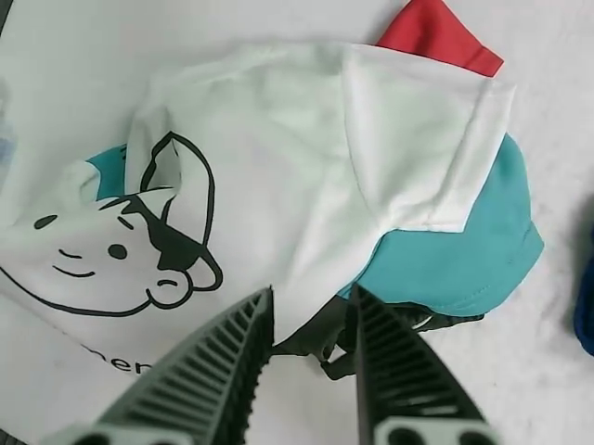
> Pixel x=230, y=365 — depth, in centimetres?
9.2
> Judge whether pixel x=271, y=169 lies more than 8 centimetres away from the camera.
Yes.
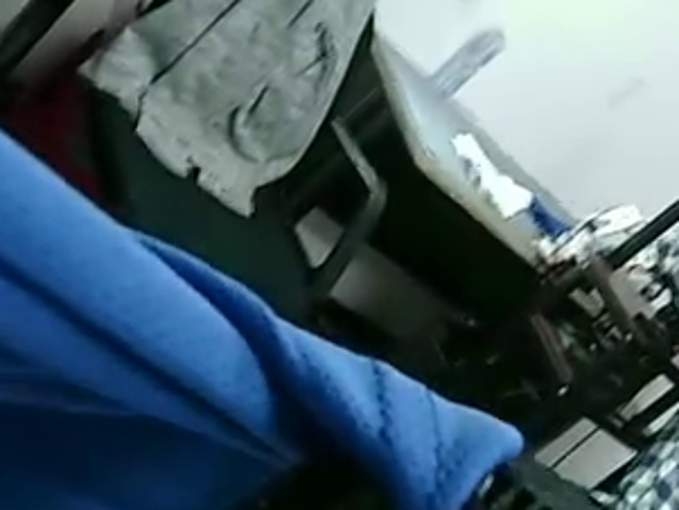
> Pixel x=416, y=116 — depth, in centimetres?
202.8
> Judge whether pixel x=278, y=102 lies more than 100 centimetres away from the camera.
Yes.
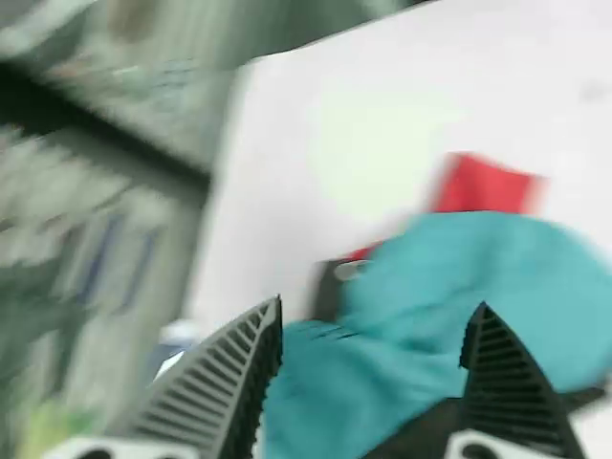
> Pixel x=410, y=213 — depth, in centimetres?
39.1
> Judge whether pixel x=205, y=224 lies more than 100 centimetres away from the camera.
No.
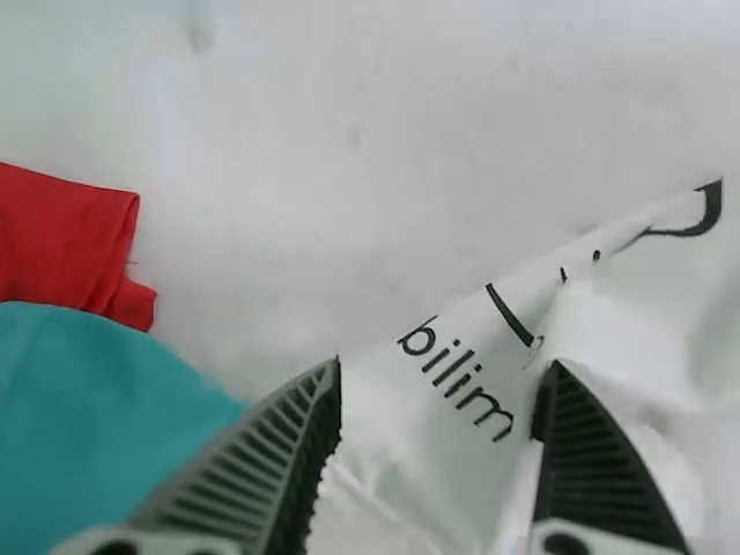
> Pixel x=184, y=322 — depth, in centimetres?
22.4
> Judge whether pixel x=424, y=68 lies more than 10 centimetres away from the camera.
Yes.
